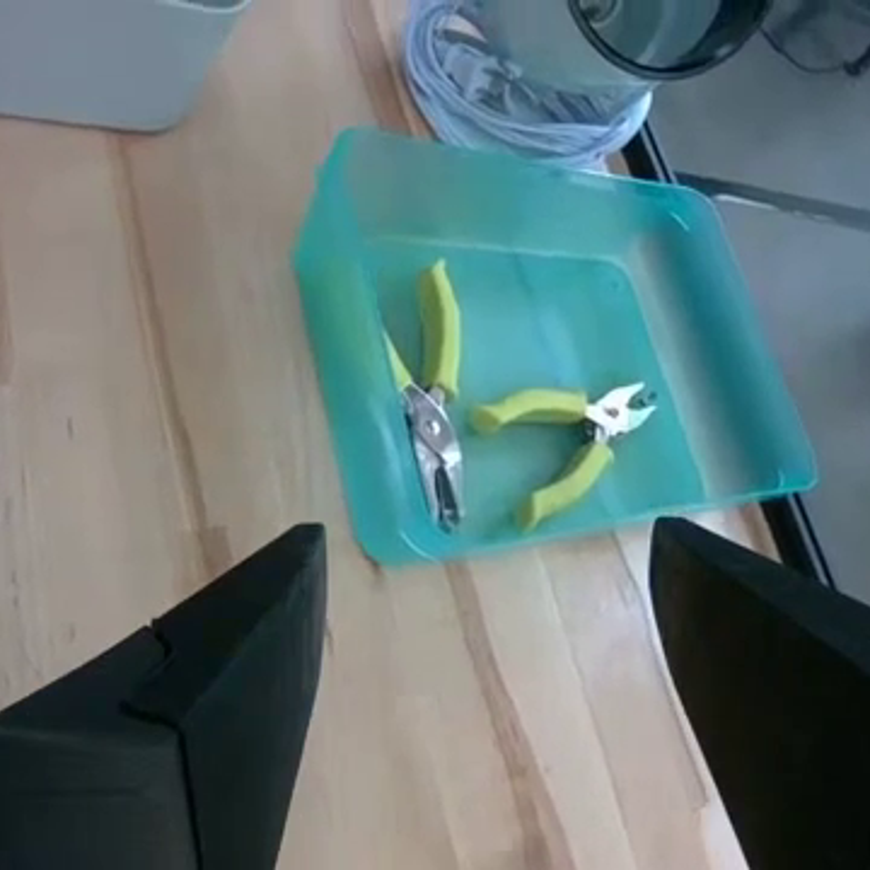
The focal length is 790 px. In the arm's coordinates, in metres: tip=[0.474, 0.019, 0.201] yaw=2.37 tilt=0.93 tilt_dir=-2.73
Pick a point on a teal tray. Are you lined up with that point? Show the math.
Teal tray: at (537, 363)
Spot straight below the gripper: (186, 728)
Gap right in the image ≈ 0.163 m
Gap up in the image ≈ 0.200 m
Image right, in the arm's axes = (cos(yaw), sin(yaw)) = (cos(2.37), sin(2.37)) = (-0.717, 0.697)
Image up, in the arm's axes = (-sin(yaw), cos(yaw)) = (-0.697, -0.717)
Move = gap right × image right + gap up × image up = 0.163 × (-0.717, 0.697) + 0.200 × (-0.697, -0.717) = (-0.256, -0.030) m
New position = tip + move = (0.474, 0.019) + (-0.256, -0.030) = (0.218, -0.011) m
Length of the move = √((-0.256)² + (-0.030)²) = 0.258 m
Lined up (within 0.02 m)? 0.258 ≥ 0.02, so no
